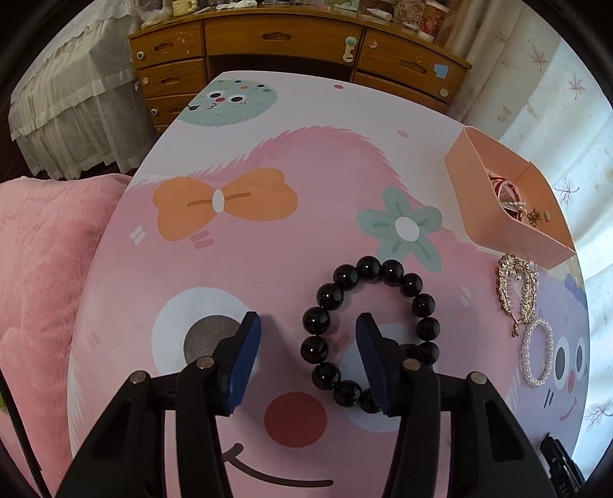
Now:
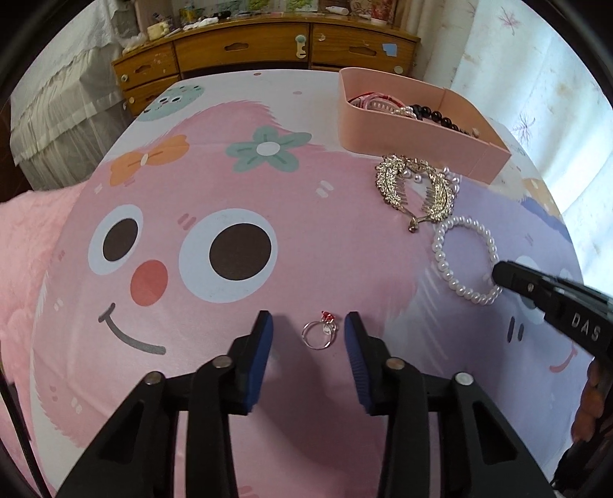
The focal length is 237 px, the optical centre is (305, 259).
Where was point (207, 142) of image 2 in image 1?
[324, 196]
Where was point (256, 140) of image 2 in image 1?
[390, 211]
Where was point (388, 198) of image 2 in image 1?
[504, 304]
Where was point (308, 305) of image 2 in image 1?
hidden
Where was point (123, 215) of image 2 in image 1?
[211, 307]
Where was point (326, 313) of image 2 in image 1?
hidden
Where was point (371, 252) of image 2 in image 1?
[492, 361]
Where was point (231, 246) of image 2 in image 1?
hidden
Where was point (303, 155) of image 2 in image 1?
[442, 246]
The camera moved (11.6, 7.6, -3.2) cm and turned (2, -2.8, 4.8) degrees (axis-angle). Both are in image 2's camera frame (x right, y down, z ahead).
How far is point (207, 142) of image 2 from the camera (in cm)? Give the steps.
Match in image 1: (324, 196)
Lens distortion: too large to triangulate
Depth by eye ≈ 20.1 cm
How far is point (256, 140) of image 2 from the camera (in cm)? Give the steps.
Match in image 1: (390, 211)
Lens distortion: too large to triangulate
Depth by eye ≈ 20.0 cm
